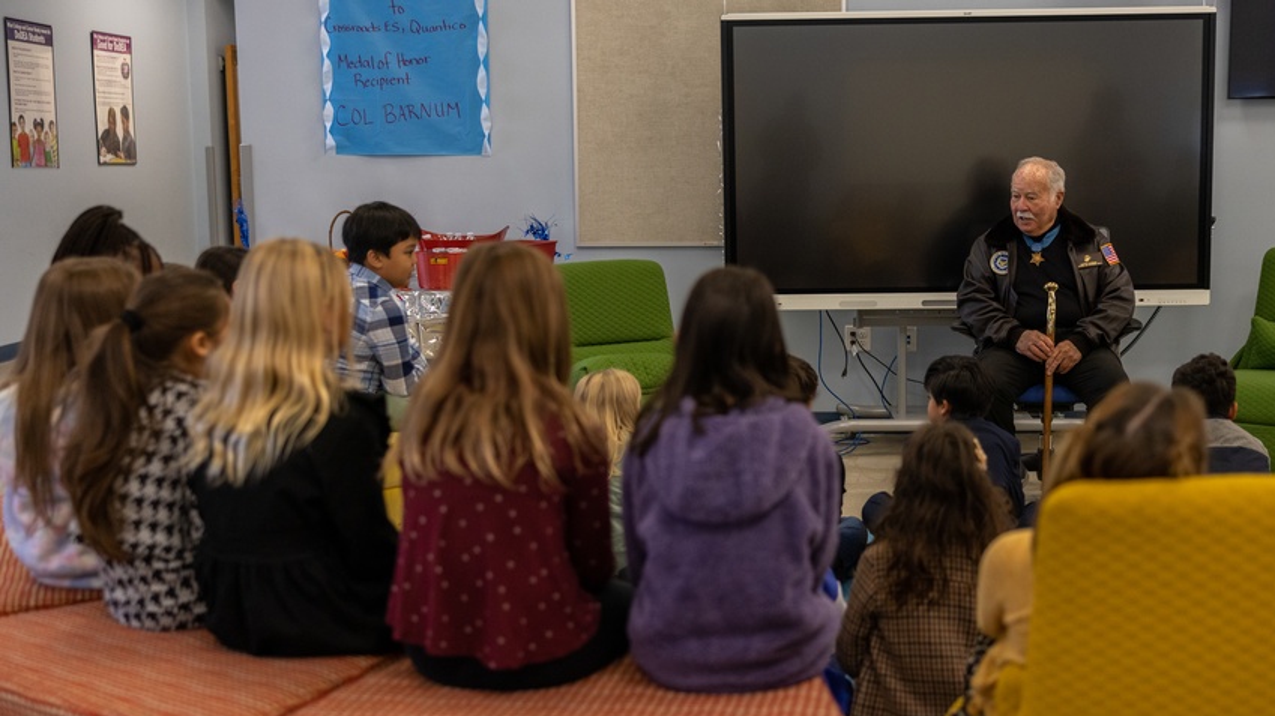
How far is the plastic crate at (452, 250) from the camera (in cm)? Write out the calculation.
Edge pixels: (419, 242), (505, 237)
Real size ~ 31.1 cm
Size in the image = sqrt((505 - 419)**2 + (242 - 237)**2) = 86 px
Focal length ~ 1430 px
Distance = focal length * real size / size in the image = 1430 * 31.1 / 86 = 517.1 cm
